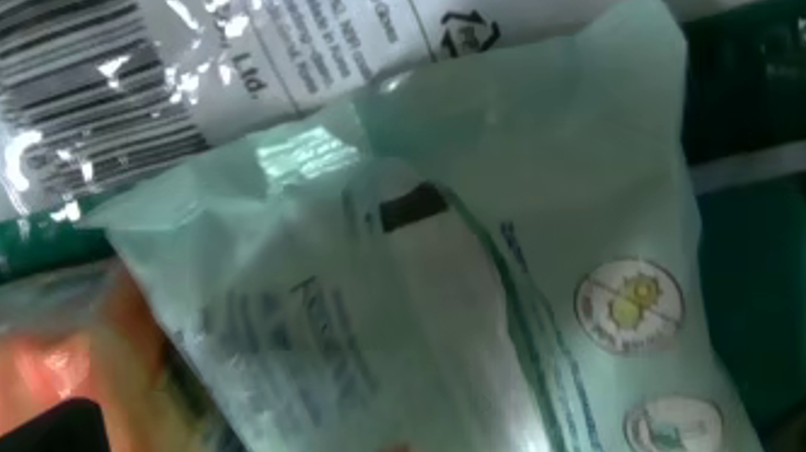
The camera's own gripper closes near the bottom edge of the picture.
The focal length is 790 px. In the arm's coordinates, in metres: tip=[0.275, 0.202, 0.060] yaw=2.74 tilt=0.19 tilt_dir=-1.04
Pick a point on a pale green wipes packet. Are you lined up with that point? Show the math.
Pale green wipes packet: pixel (415, 262)
Going straight down, the gripper lands at: (449, 393)
Offset right in the image: about -0.005 m
Offset up in the image: about 0.019 m
Image right, in the arm's axes = (cos(yaw), sin(yaw)) = (cos(2.74), sin(2.74)) = (-0.920, 0.391)
Image up, in the arm's axes = (-sin(yaw), cos(yaw)) = (-0.391, -0.920)
Move = offset right * image right + offset up * image up = -0.005 * (-0.920, 0.391) + 0.019 * (-0.391, -0.920) = (-0.003, -0.019) m
Goal = tip + move = (0.275, 0.202) + (-0.003, -0.019) = (0.272, 0.183) m
Length of the move = sqrt((-0.003)^2 + (-0.019)^2) = 0.019 m
Lined up (within 0.02 m)? 0.019 < 0.02, so yes
